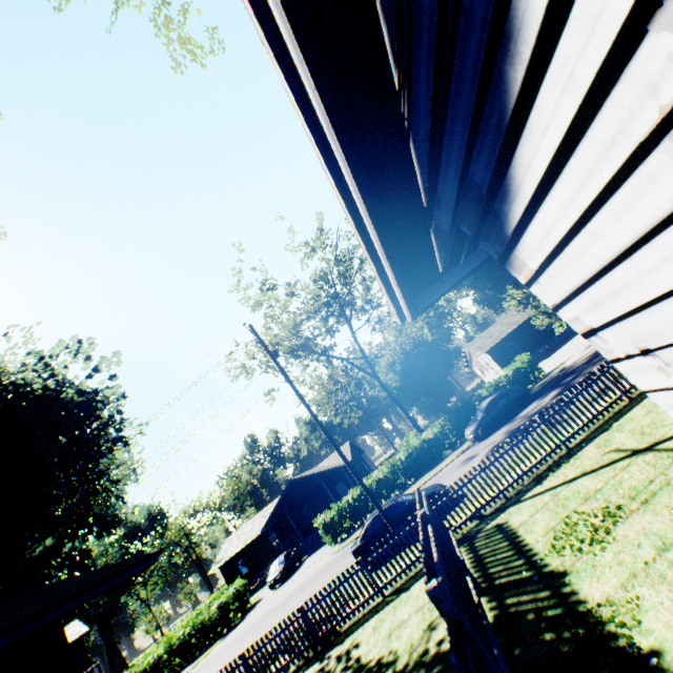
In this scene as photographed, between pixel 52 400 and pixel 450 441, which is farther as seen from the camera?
pixel 450 441

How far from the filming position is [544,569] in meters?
6.47

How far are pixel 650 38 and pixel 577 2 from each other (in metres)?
0.25

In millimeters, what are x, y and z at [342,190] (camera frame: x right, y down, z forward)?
(40, -997, 2303)

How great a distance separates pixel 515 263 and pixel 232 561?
1919 inches

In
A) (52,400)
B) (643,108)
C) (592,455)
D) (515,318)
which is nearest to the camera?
(643,108)

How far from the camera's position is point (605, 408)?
1077 cm

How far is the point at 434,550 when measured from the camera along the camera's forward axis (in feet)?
19.8

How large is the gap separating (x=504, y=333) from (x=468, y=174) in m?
42.0

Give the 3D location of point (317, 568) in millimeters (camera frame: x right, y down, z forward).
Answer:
(-1322, 15752, 22859)

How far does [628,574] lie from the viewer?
16.5 feet

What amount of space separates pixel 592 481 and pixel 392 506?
815cm

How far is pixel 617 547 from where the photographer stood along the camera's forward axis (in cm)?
564

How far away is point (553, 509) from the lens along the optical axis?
813 cm

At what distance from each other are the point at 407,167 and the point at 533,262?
1.11 m

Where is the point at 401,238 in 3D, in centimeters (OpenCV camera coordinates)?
(55, -84, 287)

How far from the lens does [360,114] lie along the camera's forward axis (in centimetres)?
204

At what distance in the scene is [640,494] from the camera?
6.39 metres

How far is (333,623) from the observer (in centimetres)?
1086

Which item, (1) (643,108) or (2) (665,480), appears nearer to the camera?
(1) (643,108)

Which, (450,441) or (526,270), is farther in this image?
(450,441)

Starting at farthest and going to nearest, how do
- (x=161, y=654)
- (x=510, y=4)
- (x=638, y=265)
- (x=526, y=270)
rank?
1. (x=161, y=654)
2. (x=526, y=270)
3. (x=638, y=265)
4. (x=510, y=4)

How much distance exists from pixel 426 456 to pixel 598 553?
2121cm
